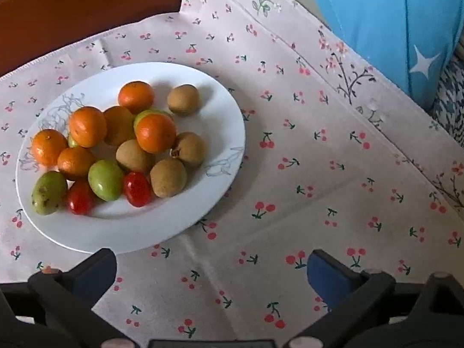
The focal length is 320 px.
**Question:** Suppose the round orange fruit seen at <85, 122> exactly fills one box and the white plate seen at <121, 227> exactly fills another. Which box holds the white plate seen at <121, 227>, the smaller box or the bigger box?
**Answer:** the bigger box

**Question:** Which one is the better candidate to cover up the other by being placed over it, the white plate seen at <121, 227> or the tangerine seen at <155, 132>?
**Answer:** the white plate

**Question:** Which of the kiwi seen at <169, 175> or the round orange fruit seen at <85, 122> has the larger y coordinate if y increases upward in the image?
**Answer:** the round orange fruit

**Question:** Does dragging the round orange fruit seen at <85, 122> rightward take it away from the middle of the image?
**Answer:** no

**Question:** If the photo were mistakenly rotated 180 degrees and then flipped left-to-right, which side of centre would the tangerine seen at <155, 132> be on, right or left?
**Answer:** left

**Question:** With a gradient filter shading the lower part of the frame, which of the round orange fruit seen at <85, 122> or the kiwi seen at <169, 175> receives heavier shading?
**Answer:** the kiwi

